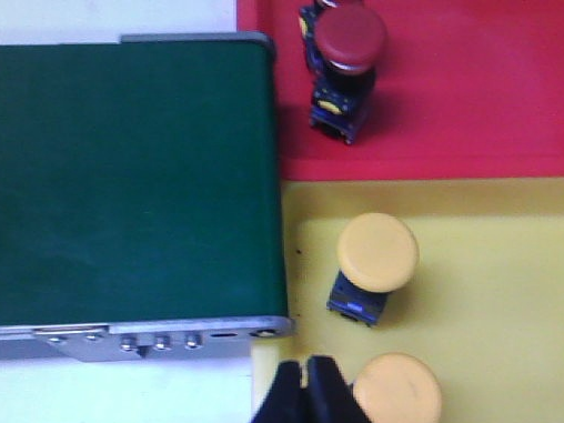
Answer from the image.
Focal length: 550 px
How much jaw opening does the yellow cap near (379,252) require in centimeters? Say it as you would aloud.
four centimetres
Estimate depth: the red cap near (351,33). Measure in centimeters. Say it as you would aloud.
twenty-nine centimetres
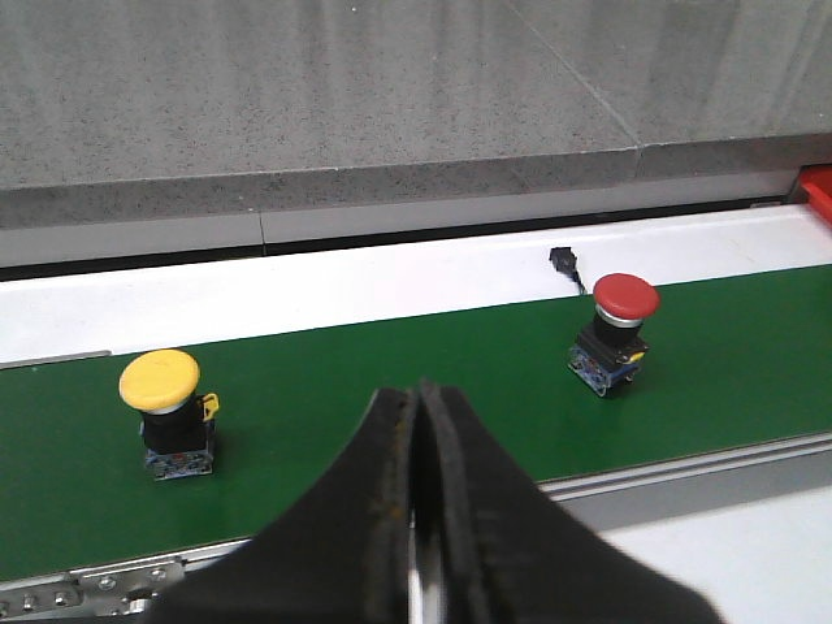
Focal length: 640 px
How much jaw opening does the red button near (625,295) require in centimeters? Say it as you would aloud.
four centimetres
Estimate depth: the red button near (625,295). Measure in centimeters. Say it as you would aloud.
thirty-eight centimetres
